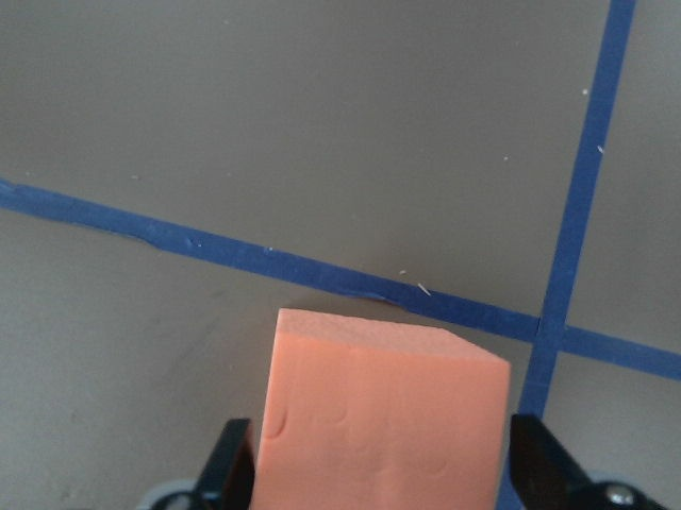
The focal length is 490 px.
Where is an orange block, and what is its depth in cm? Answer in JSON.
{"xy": [386, 411], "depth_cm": 11.3}
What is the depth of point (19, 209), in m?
0.171
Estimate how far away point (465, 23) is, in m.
0.186
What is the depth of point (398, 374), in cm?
11.4
